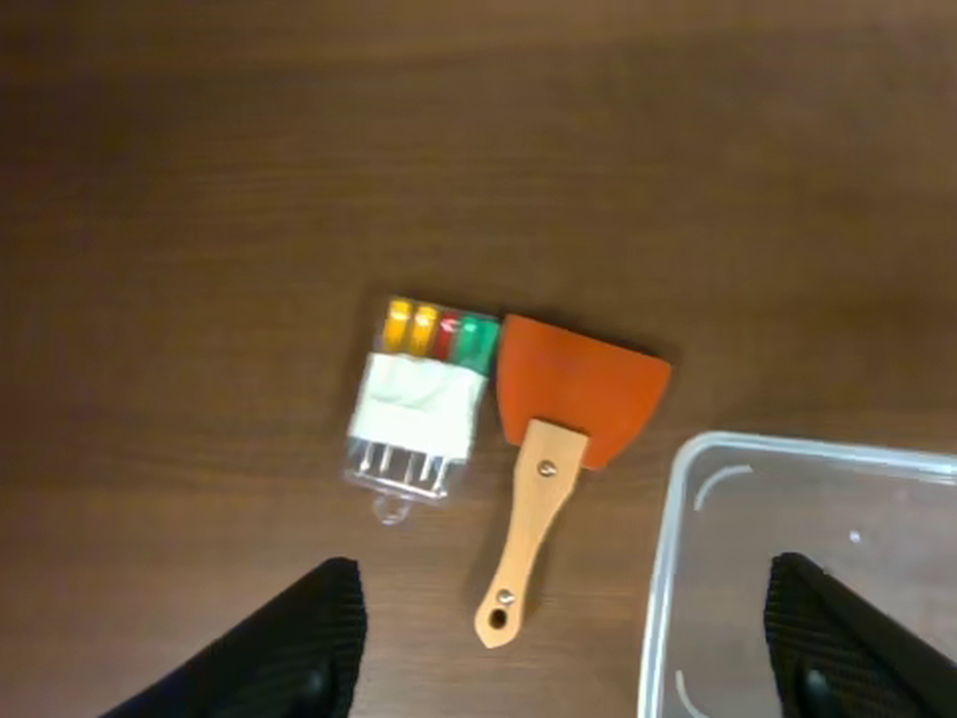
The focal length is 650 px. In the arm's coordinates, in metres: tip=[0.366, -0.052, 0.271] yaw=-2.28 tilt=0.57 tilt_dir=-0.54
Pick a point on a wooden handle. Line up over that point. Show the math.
Wooden handle: at (549, 465)
Going straight down, the gripper lands at: (622, 471)
Error right in the image ≈ -0.041 m
Error up in the image ≈ 0.003 m
Image right, in the arm's axes = (cos(yaw), sin(yaw)) = (cos(-2.28), sin(-2.28)) = (-0.651, -0.759)
Image up, in the arm's axes = (-sin(yaw), cos(yaw)) = (0.759, -0.651)
Move = error right · image right + error up · image up = -0.041 · (-0.651, -0.759) + 0.003 · (0.759, -0.651) = (0.029, 0.029) m
New position = tip + move = (0.366, -0.052) + (0.029, 0.029) = (0.395, -0.023) m
Distance to move = √(0.029² + 0.029²) = 0.041 m
Lined up already (within 0.02 m)? 0.041 ≥ 0.02, so no
